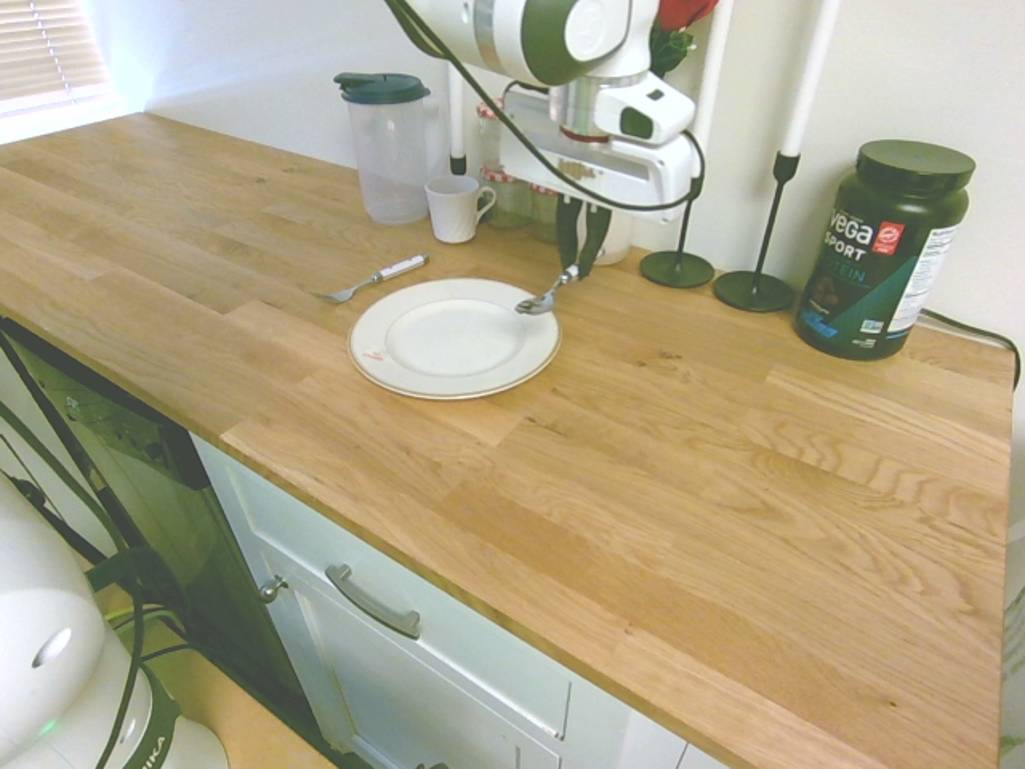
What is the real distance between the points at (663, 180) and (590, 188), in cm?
8.0
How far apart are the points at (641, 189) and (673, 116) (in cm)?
7.3
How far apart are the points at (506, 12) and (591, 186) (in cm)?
20.5
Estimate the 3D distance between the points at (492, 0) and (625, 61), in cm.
13.3
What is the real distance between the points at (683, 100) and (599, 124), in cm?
7.5
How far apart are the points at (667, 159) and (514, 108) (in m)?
0.167
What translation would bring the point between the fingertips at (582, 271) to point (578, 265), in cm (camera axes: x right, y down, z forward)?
-0.4, -0.6, -0.9
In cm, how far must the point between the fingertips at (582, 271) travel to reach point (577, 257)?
2.5
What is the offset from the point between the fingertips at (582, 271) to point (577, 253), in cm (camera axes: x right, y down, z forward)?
-0.8, -1.5, -2.3
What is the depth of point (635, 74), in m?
0.530
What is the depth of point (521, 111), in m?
0.613
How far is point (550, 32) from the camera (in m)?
0.433
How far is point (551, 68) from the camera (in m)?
0.454
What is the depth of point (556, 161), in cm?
62.1
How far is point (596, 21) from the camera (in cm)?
44.8
